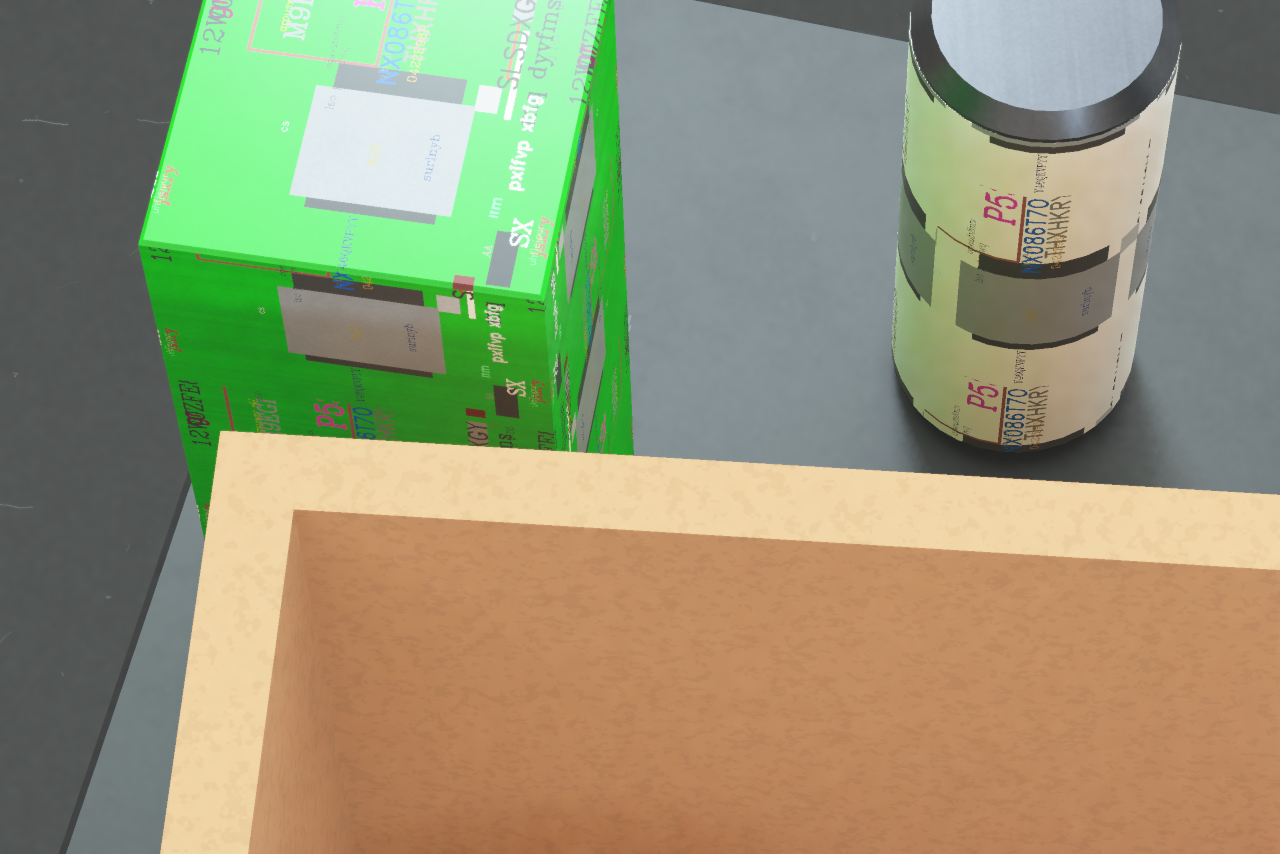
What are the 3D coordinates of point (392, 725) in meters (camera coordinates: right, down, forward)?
(-0.044, 0.053, 0.799)

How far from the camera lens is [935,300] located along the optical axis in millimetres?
937

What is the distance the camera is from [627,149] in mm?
1023

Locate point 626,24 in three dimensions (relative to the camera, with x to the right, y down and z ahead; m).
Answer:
(-0.003, -0.093, 1.039)

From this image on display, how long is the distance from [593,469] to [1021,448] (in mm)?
259

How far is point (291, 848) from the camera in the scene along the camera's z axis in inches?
29.64

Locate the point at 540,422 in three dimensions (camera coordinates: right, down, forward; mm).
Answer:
(-18, -1, 800)

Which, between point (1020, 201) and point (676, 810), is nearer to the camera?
point (676, 810)

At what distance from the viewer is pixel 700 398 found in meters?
0.991

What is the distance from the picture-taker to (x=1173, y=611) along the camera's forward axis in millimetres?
736

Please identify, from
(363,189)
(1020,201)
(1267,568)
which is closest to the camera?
(1267,568)

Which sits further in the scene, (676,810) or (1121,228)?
(1121,228)

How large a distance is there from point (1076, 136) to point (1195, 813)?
141 mm

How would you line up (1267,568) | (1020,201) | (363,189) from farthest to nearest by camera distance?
(1020,201) > (363,189) > (1267,568)

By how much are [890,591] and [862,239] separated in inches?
11.03

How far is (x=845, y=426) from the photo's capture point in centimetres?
98.7

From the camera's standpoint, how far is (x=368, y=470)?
733 mm

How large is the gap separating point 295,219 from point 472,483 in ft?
0.221

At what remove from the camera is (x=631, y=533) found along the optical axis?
0.728 metres

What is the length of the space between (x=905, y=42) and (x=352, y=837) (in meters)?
0.279

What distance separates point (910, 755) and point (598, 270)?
11.2cm

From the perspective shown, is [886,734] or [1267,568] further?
[886,734]

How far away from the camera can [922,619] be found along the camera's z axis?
2.448 ft
